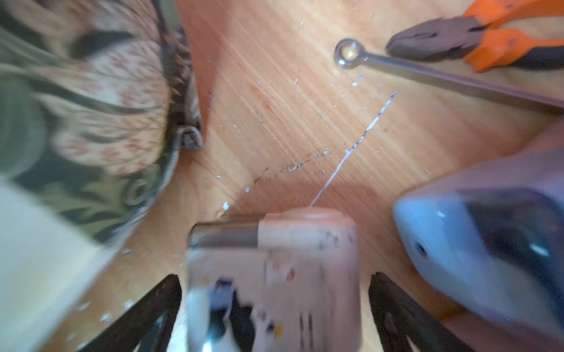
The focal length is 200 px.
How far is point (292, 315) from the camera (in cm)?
8.4
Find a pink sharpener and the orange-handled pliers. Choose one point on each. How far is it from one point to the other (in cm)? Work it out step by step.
Pink sharpener: at (305, 243), depth ≈ 9.0 cm
Orange-handled pliers: at (504, 46), depth ≈ 12.8 cm
Difference across the image ≈ 17.2 cm
Depth difference = 12.8 − 9.0 = 3.8 cm
Distance = √(difference across the image² + depth difference²) = √(17.2² + 3.8²) = 17.6 cm
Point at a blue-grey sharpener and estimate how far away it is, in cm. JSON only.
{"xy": [473, 259], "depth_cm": 8.6}
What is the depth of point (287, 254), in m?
0.089
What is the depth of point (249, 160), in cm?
14.7
